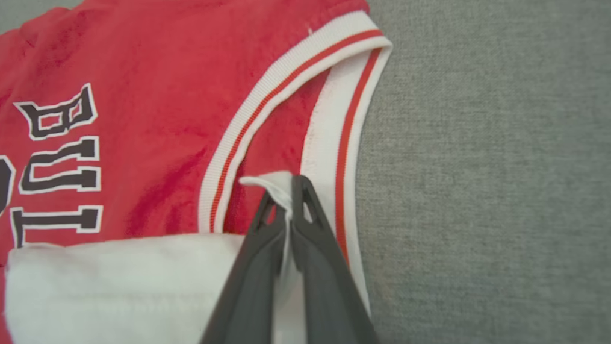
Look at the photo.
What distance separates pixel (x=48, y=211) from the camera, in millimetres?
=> 135 mm
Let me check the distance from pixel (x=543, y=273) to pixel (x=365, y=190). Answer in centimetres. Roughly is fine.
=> 6 cm
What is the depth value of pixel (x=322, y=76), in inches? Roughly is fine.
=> 5 in
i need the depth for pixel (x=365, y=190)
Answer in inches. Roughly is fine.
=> 5 in
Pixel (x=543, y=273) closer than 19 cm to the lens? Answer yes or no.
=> yes
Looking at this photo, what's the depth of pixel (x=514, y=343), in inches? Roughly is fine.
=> 4 in
